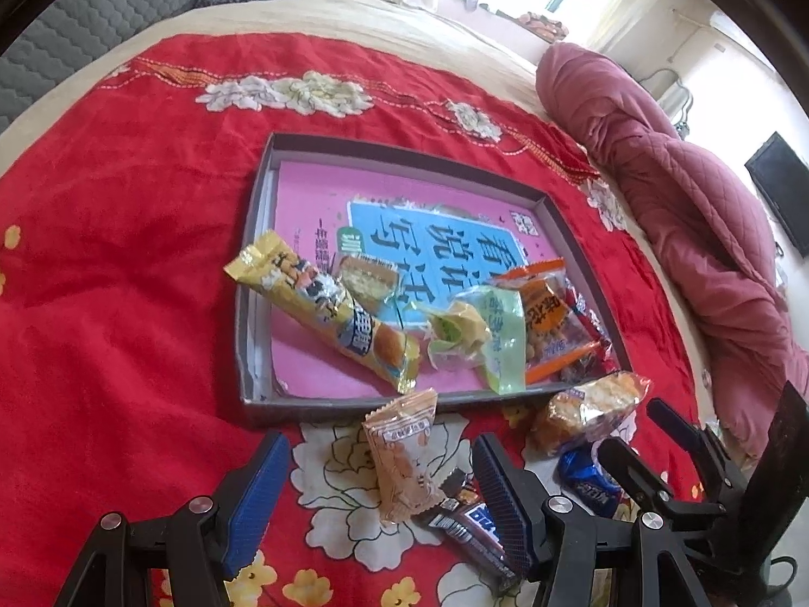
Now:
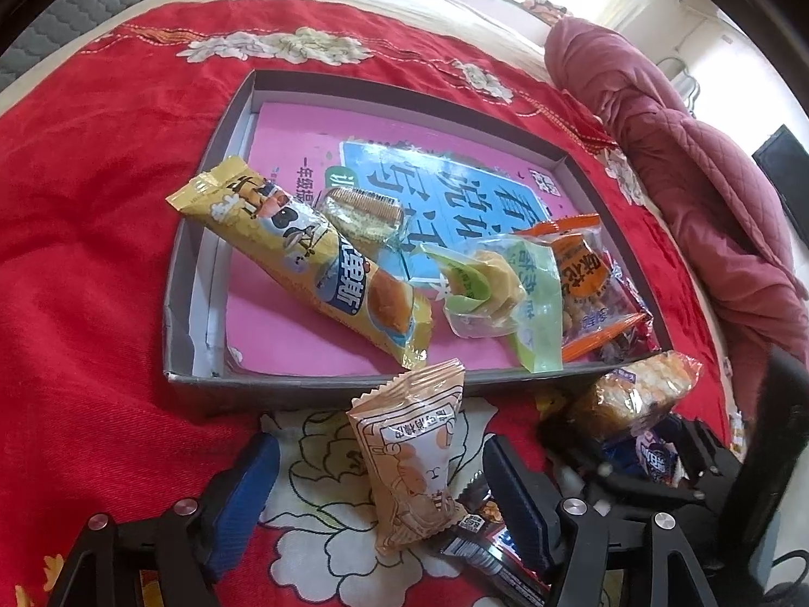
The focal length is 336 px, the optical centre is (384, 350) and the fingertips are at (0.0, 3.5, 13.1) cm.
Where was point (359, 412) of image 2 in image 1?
[369, 423]
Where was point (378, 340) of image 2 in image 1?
[381, 373]
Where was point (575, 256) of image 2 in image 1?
[538, 298]
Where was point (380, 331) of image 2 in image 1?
[382, 367]
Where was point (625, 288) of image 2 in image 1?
[585, 320]
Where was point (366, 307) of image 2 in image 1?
[372, 351]
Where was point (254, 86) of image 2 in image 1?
[273, 147]
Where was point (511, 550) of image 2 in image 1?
[479, 525]
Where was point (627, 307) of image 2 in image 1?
[585, 337]
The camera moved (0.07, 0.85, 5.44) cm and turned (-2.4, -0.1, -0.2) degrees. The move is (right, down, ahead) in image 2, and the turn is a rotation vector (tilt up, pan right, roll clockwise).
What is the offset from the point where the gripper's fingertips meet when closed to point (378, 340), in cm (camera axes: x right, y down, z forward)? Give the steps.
In image 1: (381, 373)
Lens distortion: small
Corrected for the turn = (381, 373) rotated by (2.4, 0.1, 0.2) degrees = (382, 359)
Parallax in y = 359 - 340 = 19 px
Pixels from centre = 359 - 350 = 9 px
Depth = (focal length * move down - pixels from centre * move ahead) / parallax = (336 * 0.85 - 9 * 5.44) / 19 = (285.6 - 48.96) / 19 = 236.64 / 19 = 12.5 cm
Right of the camera = (x - centre x) * depth / focal length = (378 - 384) * 12.5 / 336 = -0.2 cm
Down from the camera = (y - centre y) * depth / focal length = (340 - 350) * 12.5 / 336 = -0.4 cm
From the fingertips = (right, down, depth) - fingertips = (-0.2, -0.4, 12.5) - (0.0, 3.5, 13.1) = (-0.2, -3.9, -0.6) cm
Would the fingertips close on that exact spot? no
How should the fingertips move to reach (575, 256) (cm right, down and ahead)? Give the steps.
In image 1: (538, 298)
Lens distortion: too large to triangulate
Estimated depth ~ 17.2 cm
Right of the camera ~ 11.4 cm
Down from the camera ~ -5.6 cm
From the fingertips = (right, down, depth) - fingertips = (11.4, -5.6, 17.2) - (0.0, 3.5, 13.1) = (11.4, -9.1, 4.1) cm
Would the fingertips close on that exact spot? no
